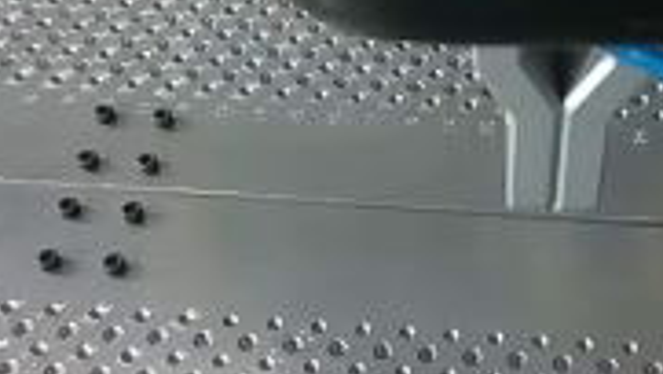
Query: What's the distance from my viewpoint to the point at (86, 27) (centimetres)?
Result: Approximately 63.7 cm.
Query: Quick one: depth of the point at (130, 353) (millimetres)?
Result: Approximately 510 mm.
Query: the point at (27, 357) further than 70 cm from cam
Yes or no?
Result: No.
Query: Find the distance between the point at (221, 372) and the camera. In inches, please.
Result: Approximately 19.6 in.
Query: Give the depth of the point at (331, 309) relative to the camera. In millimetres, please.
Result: Approximately 513 mm.
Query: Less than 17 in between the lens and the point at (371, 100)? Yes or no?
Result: No.
